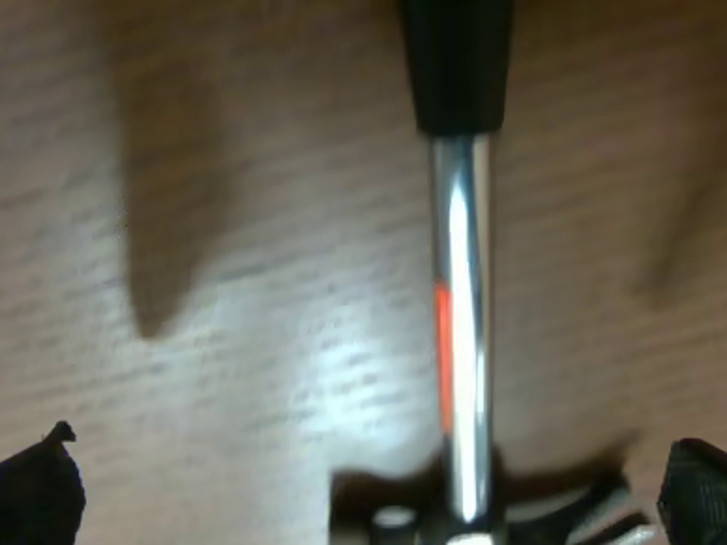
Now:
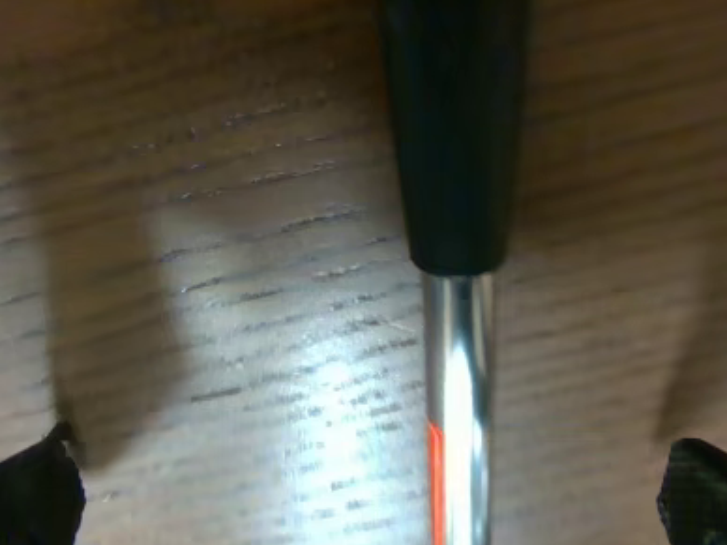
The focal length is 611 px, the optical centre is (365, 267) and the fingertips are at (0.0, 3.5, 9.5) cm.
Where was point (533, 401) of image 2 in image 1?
[530, 276]
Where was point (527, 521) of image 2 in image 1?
[526, 397]
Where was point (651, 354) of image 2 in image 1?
[637, 229]
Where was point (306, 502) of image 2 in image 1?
[326, 377]
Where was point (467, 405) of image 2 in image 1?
[470, 274]
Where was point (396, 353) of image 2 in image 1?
[407, 229]
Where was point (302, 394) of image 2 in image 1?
[322, 272]
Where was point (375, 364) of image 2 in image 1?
[389, 241]
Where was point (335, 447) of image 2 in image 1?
[352, 323]
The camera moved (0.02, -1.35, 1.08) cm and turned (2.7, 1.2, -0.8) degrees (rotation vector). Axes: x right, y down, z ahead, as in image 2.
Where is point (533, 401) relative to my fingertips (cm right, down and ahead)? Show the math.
Same point in image 1: (530, 276)
Lens distortion: small
With the camera's turn undone = (530, 276) rotated by (-2.7, -1.2, 0.8) degrees = (516, 307)
Disparity in y = 307 − 401 = -94 px
Pixels from centre = 307 − 267 = 40 px
Depth = (focal length × move down − pixels from centre × move ahead) ÷ disparity = (611 × (-1.35) − 40 × 1.08) ÷ (-94) = (-824.85 − 43.2) ÷ (-94) = -868.05 ÷ (-94) = 9.2 cm
Right of the camera = (x − centre x) × depth ÷ focal length = (533 − 365) × 9.2 ÷ 611 = 2.5 cm
Down from the camera = (y − centre y) × depth ÷ focal length = (401 − 267) × 9.2 ÷ 611 = 2.0 cm
From the fingertips = (right, down, depth) − fingertips = (2.5, 2.0, 9.2) − (0.0, 3.5, 9.5) = (2.5, -1.5, -0.3) cm
Would the fingertips close on that exact spot? maybe
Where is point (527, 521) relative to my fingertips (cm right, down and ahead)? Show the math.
Same point in image 1: (526, 397)
Lens distortion: small
With the camera's turn undone = (526, 397) rotated by (-2.7, -1.2, 0.8) degrees = (512, 429)
Disparity in y = 429 − 521 = -92 px
Pixels from centre = 429 − 267 = 162 px
Depth = (focal length × move down − pixels from centre × move ahead) ÷ disparity = (611 × (-1.35) − 162 × 1.08) ÷ (-92) = (-824.85 − 174.96) ÷ (-92) = -999.81 ÷ (-92) = 10.9 cm
Right of the camera = (x − centre x) × depth ÷ focal length = (527 − 365) × 10.9 ÷ 611 = 2.9 cm
Down from the camera = (y − centre y) × depth ÷ focal length = (521 − 267) × 10.9 ÷ 611 = 4.5 cm
From the fingertips = (right, down, depth) − fingertips = (2.9, 4.5, 10.9) − (0.0, 3.5, 9.5) = (2.9, 1.0, 1.4) cm
Would the fingertips close on that exact spot? maybe
